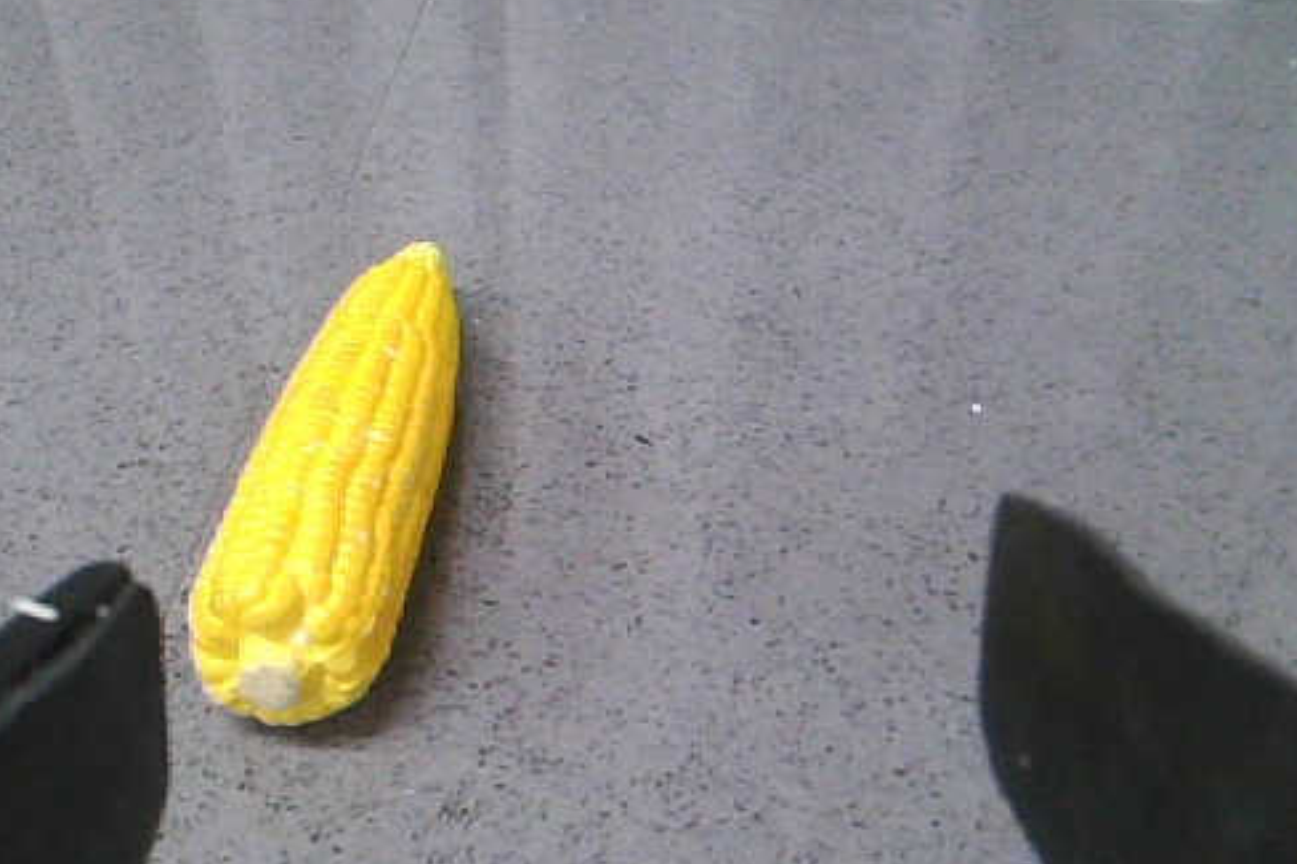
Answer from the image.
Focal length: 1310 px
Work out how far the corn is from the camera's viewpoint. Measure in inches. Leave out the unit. 12.4
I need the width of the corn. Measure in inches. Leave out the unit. 1.9
